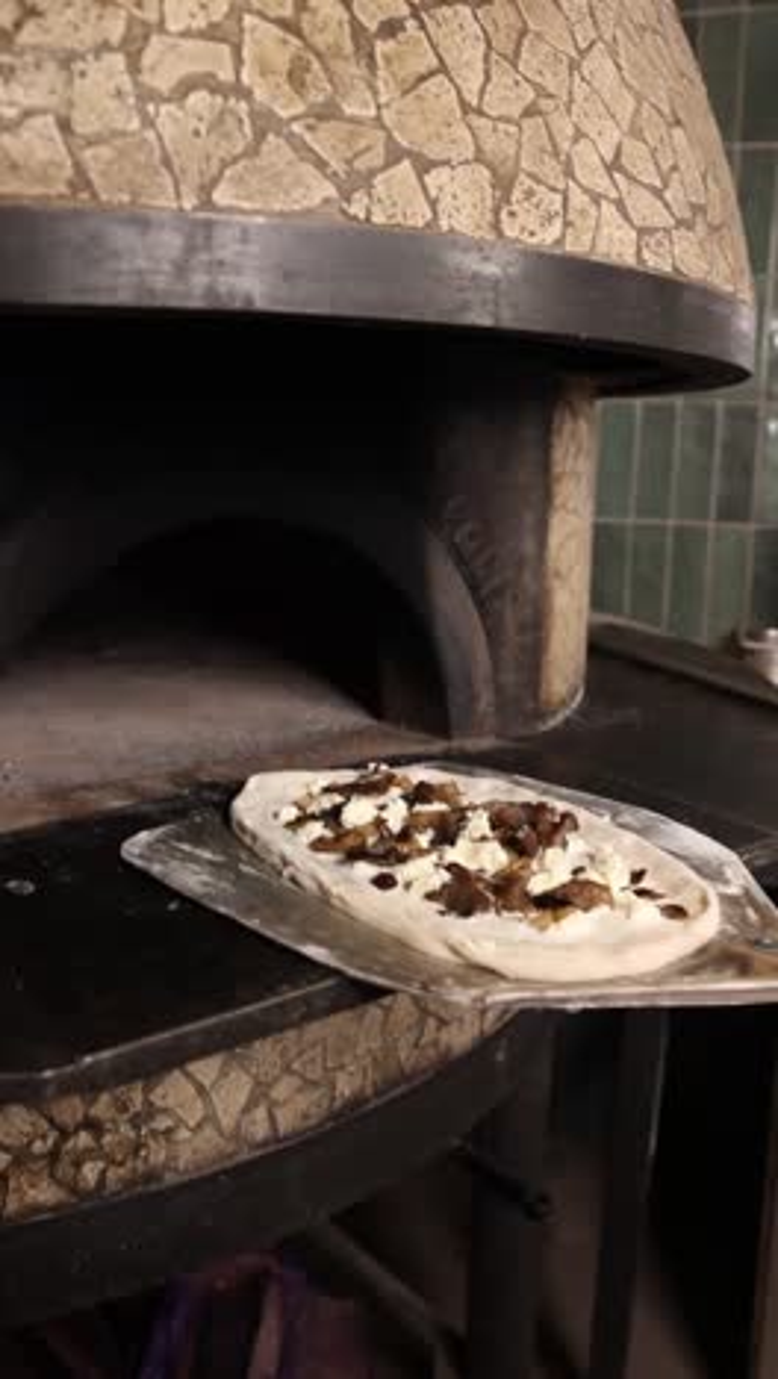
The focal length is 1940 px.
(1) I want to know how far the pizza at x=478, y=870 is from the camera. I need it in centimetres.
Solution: Depth: 122.6 cm.
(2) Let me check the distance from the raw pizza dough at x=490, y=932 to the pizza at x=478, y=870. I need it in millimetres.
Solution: The distance is about 106 mm.
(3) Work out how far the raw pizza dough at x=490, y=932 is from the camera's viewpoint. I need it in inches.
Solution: About 44.2 in.
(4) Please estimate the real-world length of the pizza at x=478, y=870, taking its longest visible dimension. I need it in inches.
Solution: around 12.3 in
